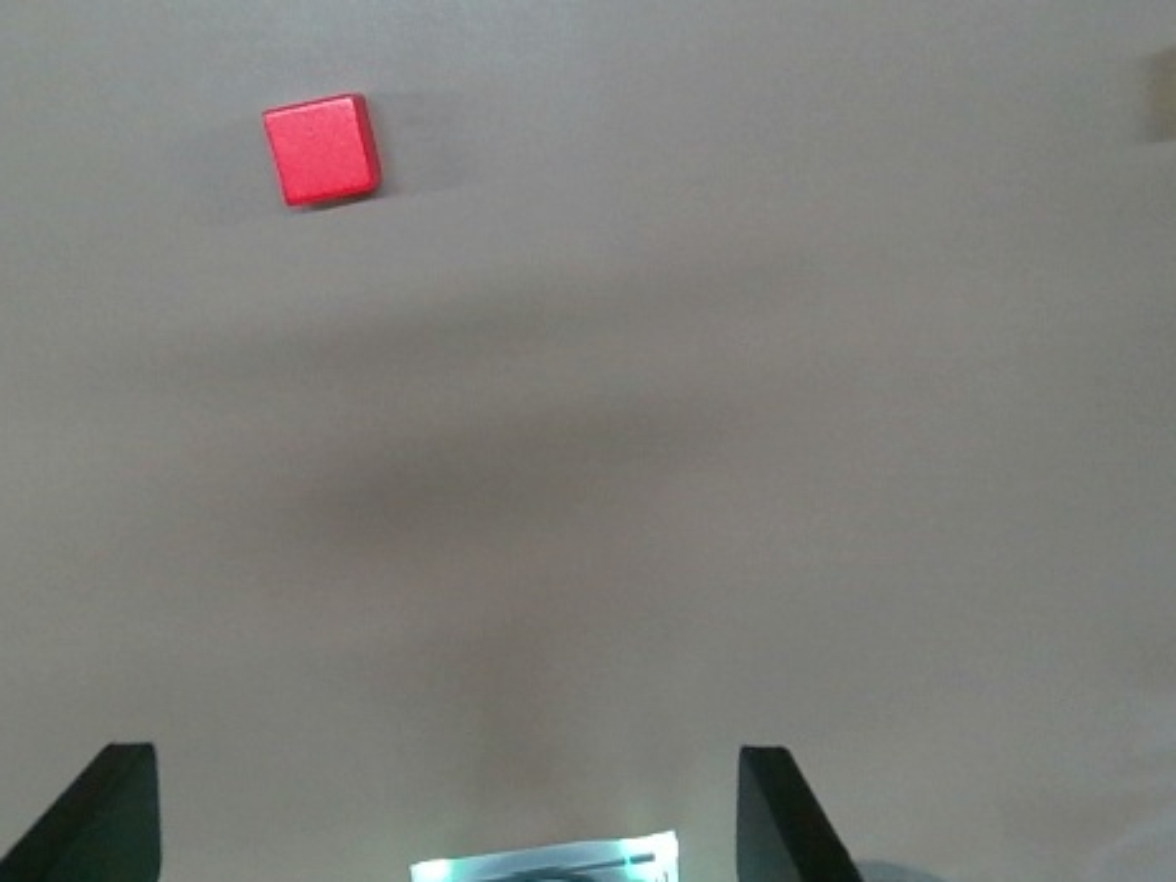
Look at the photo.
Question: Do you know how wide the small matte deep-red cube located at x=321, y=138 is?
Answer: 5.3 centimeters

